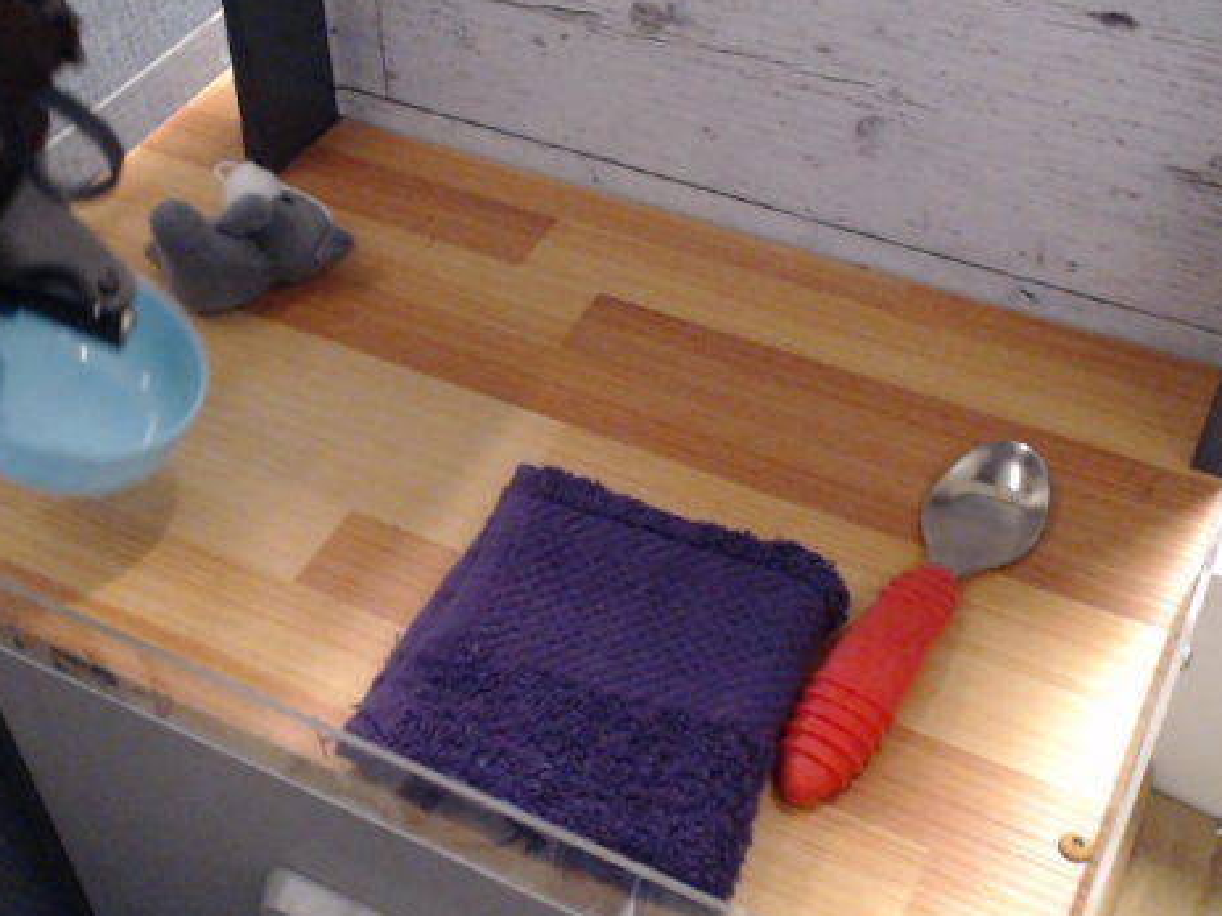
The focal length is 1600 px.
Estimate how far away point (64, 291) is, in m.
0.416
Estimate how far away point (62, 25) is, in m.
0.343
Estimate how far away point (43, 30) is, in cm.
33.7
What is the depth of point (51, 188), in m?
0.406
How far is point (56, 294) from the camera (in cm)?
41.5
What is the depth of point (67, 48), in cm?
35.2
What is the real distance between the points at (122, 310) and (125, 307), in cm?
0.1
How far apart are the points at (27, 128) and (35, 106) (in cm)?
0.6
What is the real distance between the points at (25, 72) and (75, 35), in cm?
1.6
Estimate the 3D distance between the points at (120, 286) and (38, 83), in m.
0.064
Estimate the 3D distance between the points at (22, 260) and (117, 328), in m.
0.031
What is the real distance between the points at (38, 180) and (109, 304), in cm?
3.5
